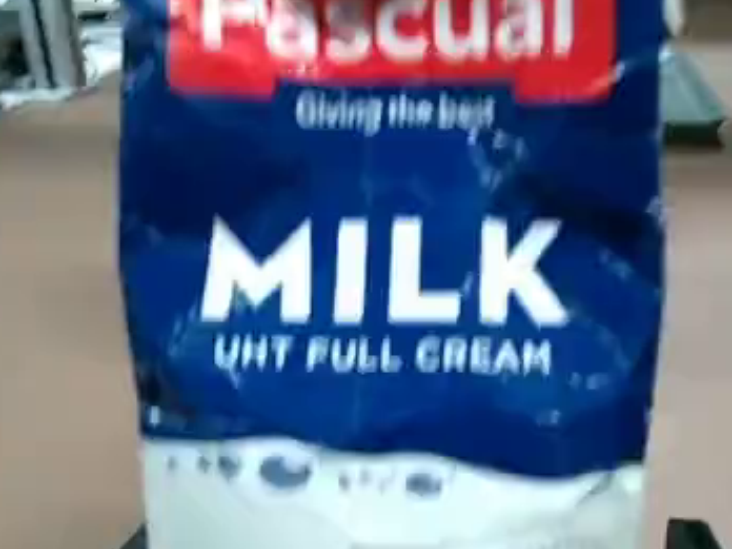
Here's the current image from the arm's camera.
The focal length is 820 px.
Camera-to-spot at pixel x=19, y=299 range? (in inches)
=> 17.4
How far away from the viewer does the carton seen at x=392, y=232 sit? (in inches)
=> 3.8
Estimate the distance between the camera and the spot at pixel x=634, y=104. (in inches)
=> 3.6
